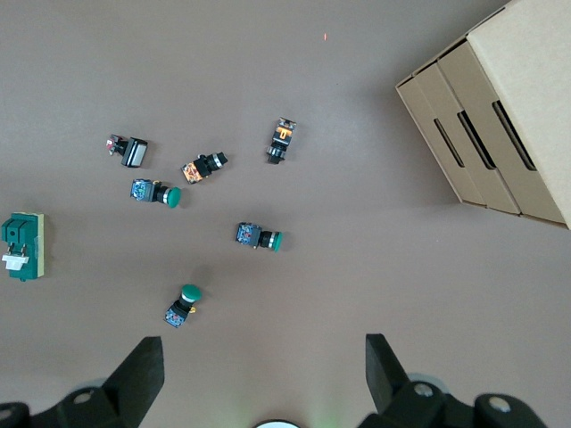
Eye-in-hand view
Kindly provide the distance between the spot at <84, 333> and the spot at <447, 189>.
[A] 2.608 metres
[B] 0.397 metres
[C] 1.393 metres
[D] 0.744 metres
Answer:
D
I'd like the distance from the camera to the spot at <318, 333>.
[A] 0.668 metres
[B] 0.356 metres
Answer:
A
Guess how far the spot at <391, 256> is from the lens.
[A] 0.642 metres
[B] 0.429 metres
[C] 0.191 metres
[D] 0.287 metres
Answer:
A
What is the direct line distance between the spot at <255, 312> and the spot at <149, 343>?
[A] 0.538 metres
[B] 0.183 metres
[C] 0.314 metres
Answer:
A
